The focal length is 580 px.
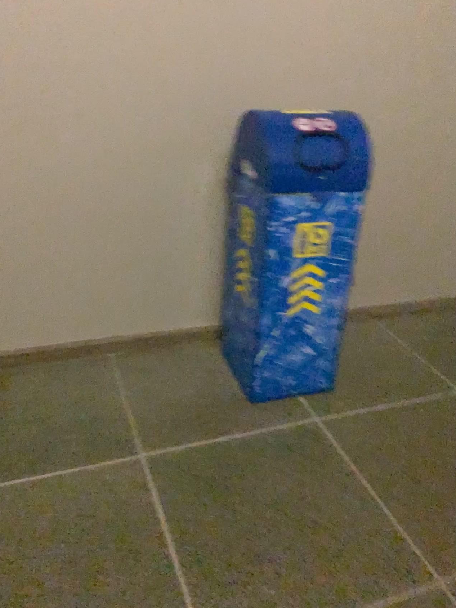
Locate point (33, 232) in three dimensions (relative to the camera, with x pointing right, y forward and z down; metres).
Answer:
(-0.75, 2.22, -0.28)

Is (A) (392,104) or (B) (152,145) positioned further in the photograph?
(A) (392,104)

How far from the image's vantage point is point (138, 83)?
2.10 m

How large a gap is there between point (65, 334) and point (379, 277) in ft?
5.14

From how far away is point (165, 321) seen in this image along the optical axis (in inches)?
103

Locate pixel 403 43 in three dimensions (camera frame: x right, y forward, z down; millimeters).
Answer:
(741, 2393, -1104)

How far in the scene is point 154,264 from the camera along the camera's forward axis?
2.47 metres

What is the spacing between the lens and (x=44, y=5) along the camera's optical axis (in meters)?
1.88

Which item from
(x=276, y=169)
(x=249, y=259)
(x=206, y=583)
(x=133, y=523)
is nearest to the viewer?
(x=206, y=583)

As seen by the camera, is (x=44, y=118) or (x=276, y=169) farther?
(x=44, y=118)

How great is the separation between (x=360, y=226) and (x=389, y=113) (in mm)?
537

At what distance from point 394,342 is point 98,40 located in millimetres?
1847

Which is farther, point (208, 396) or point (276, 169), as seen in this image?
point (208, 396)

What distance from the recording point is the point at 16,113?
2005 mm

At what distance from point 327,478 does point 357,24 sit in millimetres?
1755

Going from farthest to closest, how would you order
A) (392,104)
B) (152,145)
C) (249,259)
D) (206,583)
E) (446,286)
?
1. (446,286)
2. (392,104)
3. (152,145)
4. (249,259)
5. (206,583)

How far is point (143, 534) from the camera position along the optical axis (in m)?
1.70

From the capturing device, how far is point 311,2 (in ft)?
7.15

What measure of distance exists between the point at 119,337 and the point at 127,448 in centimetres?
67

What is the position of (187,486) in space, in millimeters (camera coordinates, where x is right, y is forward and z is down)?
(-131, 1868, 582)

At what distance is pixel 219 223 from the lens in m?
2.45

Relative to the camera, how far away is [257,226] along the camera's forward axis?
1961 millimetres

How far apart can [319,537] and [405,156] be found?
69.5 inches
